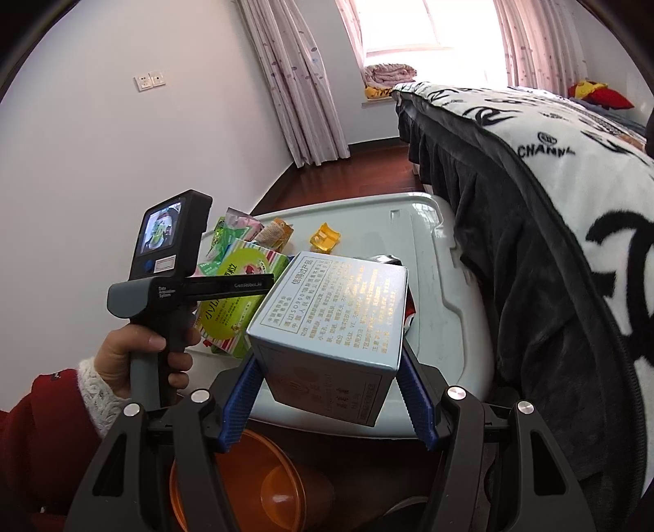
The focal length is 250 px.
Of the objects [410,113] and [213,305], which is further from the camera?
[410,113]

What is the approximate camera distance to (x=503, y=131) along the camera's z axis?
174 millimetres

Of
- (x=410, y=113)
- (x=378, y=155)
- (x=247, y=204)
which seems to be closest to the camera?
(x=410, y=113)

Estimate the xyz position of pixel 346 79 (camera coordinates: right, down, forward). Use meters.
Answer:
(0.132, -1.589, 1.491)

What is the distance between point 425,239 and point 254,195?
1.272 m

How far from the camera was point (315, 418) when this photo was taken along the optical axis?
22.5 centimetres

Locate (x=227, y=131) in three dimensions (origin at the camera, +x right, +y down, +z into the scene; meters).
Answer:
(-0.565, -0.834, 1.131)

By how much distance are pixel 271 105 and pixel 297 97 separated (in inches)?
8.83

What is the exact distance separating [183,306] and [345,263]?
0.134m

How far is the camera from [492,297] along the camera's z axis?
276 millimetres

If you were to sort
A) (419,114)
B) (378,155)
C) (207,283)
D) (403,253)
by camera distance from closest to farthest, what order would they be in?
(207,283)
(403,253)
(419,114)
(378,155)

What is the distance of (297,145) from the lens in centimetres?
184.3

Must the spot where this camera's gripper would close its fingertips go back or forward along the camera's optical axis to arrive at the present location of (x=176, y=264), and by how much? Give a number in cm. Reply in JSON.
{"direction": "forward", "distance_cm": 3.3}

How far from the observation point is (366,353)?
86mm

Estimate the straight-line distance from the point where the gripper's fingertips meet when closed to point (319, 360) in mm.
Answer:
42

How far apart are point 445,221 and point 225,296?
35.8cm

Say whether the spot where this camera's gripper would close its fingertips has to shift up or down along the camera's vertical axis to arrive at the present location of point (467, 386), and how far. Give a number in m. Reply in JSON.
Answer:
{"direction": "down", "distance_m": 0.061}

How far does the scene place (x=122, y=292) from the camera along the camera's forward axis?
140mm

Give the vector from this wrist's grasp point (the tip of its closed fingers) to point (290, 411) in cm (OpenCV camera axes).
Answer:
(-4.2, 9.7, 10.7)

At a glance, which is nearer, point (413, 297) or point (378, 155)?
point (413, 297)

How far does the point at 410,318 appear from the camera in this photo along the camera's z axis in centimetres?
27.3

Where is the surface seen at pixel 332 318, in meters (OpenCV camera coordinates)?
(0.001, 0.014, 0.098)

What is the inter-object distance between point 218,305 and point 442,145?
46.0 centimetres

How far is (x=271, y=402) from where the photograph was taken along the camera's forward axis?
0.247 meters

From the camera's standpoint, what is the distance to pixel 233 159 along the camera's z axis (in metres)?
1.205

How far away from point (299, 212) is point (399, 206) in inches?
8.69
